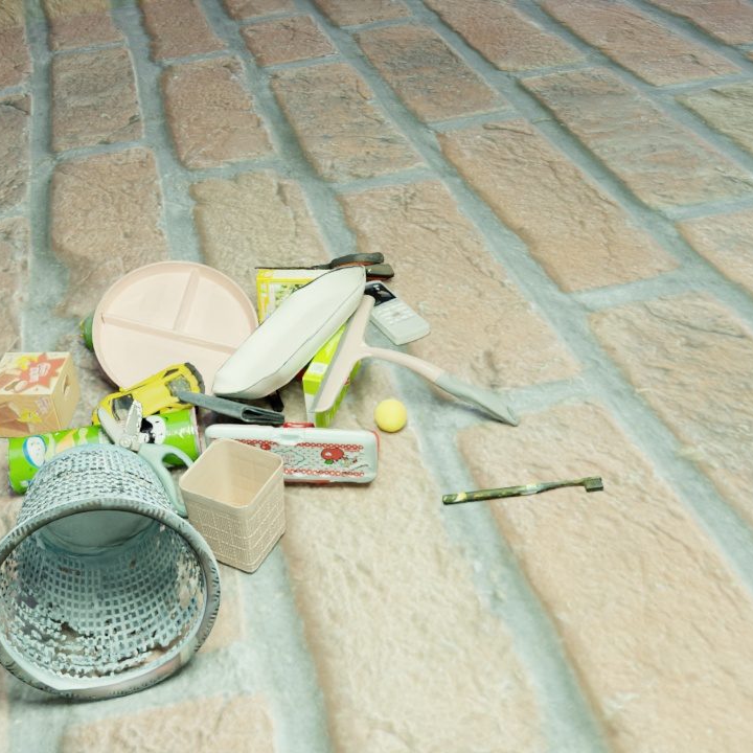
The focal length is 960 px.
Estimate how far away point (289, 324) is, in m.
1.25
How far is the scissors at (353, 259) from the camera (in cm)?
142.9
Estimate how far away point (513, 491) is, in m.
1.10
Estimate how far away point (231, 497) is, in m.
1.01
